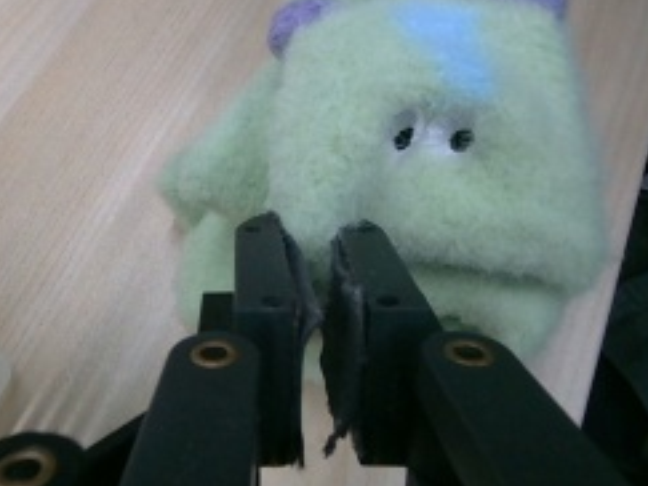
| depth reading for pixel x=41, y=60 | 184 millimetres |
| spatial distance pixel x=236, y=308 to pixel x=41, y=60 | 155 millimetres |
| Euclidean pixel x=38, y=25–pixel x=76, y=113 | 41 millimetres |
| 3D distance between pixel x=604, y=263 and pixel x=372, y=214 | 47 millimetres |
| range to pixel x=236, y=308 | 74 millimetres |
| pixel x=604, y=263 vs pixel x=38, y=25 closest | Pixel x=604, y=263 |
